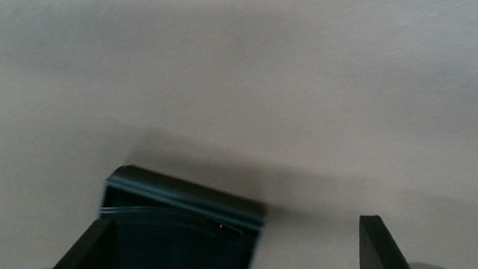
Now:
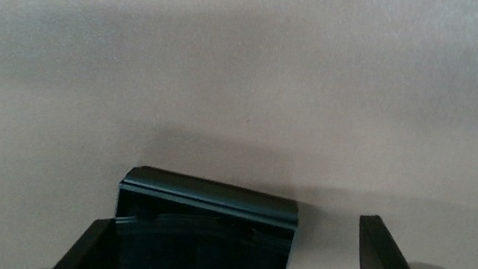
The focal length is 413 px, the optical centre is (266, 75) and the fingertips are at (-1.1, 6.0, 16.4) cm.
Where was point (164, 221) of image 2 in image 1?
[143, 213]
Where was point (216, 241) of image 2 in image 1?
[188, 236]
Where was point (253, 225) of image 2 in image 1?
[224, 224]
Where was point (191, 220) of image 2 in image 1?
[168, 213]
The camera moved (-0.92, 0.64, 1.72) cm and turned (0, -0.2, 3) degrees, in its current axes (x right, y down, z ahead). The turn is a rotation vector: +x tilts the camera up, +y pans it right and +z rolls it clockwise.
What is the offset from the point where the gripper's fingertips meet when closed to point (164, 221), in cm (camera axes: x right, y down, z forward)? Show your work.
In image 1: (143, 213)
Lens distortion: small
Without the rotation = (143, 213) rotated by (0, 0.2, -3) degrees = (152, 219)
Parallax in x = 152 - 164 = -12 px
Pixels from centre = 152 - 266 = -114 px
Depth = (focal length × move right - pixels from centre × move ahead) / parallax = (413 × (-0.92) - (-114) × 1.72) / (-12) = (-379.96 - (-196.08)) / (-12) = -183.88 / (-12) = 15.3 cm
Right of the camera = (x - centre x) × depth / focal length = (164 - 266) × 15.3 / 413 = -3.8 cm
Down from the camera = (y - centre y) × depth / focal length = (221 - 75) × 15.3 / 413 = 5.4 cm
Offset = (right, down, depth) - fingertips = (-3.8, 5.4, 15.3) - (-1.1, 6.0, 16.4) = (-2.7, -0.6, -1.1) cm
Between the fingers? maybe
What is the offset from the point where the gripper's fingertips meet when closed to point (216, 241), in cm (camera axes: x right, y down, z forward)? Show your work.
In image 1: (188, 236)
Lens distortion: small
Without the rotation = (188, 236) rotated by (0, 0.2, -3) degrees = (198, 240)
Parallax in x = 198 - 216 = -18 px
Pixels from centre = 198 - 266 = -68 px
Depth = (focal length × move right - pixels from centre × move ahead) / parallax = (413 × (-0.92) - (-68) × 1.72) / (-18) = (-379.96 - (-116.96)) / (-18) = -263 / (-18) = 14.6 cm
Right of the camera = (x - centre x) × depth / focal length = (216 - 266) × 14.6 / 413 = -1.8 cm
Down from the camera = (y - centre y) × depth / focal length = (241 - 75) × 14.6 / 413 = 5.9 cm
Offset = (right, down, depth) - fingertips = (-1.8, 5.9, 14.6) - (-1.1, 6.0, 16.4) = (-0.7, -0.1, -1.8) cm
Between the fingers? yes
